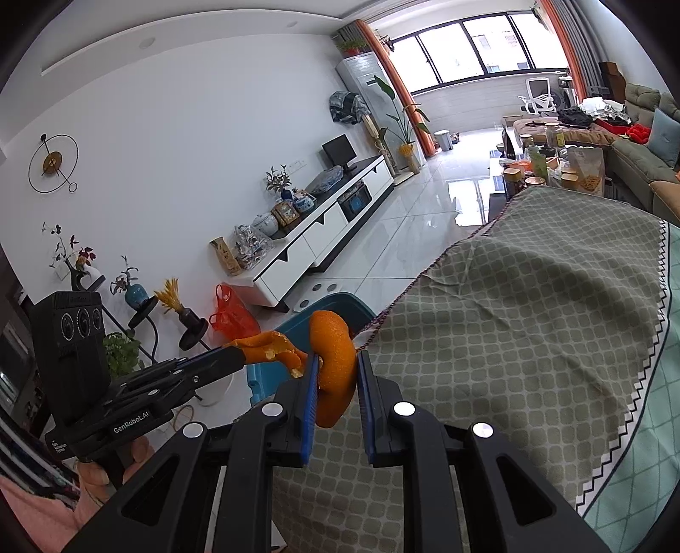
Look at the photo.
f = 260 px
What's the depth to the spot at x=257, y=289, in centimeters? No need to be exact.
Approximately 157 cm.
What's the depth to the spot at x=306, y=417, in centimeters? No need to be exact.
Approximately 8 cm.
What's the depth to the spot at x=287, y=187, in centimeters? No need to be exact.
Approximately 197 cm.
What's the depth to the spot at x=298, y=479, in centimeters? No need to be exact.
Approximately 15 cm.
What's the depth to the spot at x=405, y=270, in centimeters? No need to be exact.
Approximately 150 cm.
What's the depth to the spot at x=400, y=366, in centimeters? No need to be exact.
Approximately 18 cm.
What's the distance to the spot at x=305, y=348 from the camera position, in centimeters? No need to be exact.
Approximately 43 cm.
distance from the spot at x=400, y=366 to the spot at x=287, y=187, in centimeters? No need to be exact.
Approximately 206 cm.
